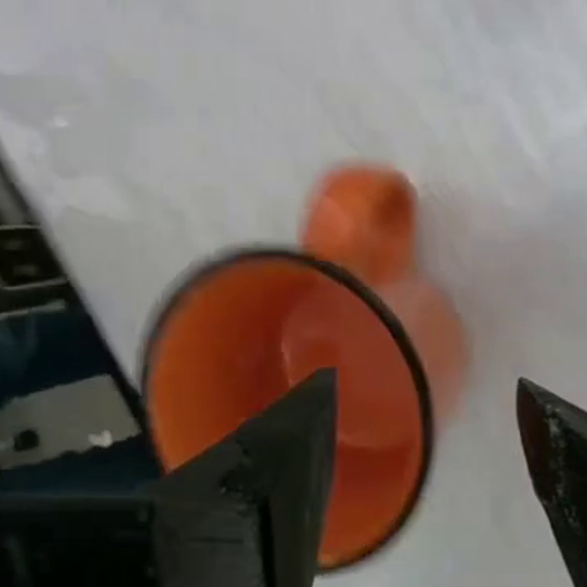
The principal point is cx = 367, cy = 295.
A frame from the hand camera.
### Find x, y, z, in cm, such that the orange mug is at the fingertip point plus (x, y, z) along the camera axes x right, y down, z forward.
(-5.1, -1.1, 13.6)

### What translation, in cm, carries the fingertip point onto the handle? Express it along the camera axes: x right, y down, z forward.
(-1.3, -4.2, 6.8)

